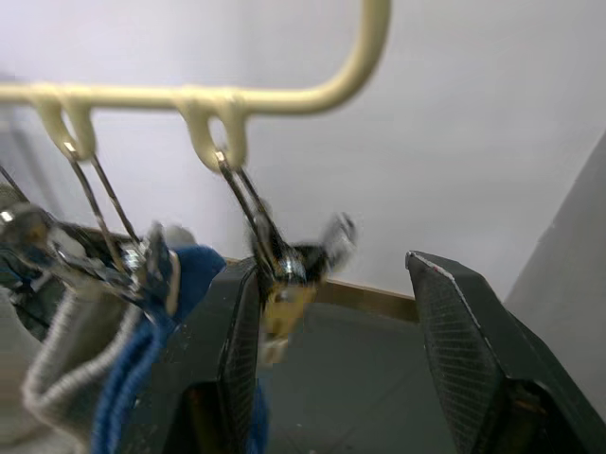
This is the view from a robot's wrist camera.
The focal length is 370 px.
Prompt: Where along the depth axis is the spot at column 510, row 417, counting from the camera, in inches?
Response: 2.4in

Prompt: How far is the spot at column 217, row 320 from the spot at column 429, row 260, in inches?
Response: 2.2in

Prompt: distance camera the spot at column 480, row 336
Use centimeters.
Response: 6.7cm

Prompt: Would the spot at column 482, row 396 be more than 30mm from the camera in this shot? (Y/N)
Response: Y

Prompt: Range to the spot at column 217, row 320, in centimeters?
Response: 7.2cm

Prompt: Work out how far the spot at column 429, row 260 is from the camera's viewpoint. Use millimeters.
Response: 96mm

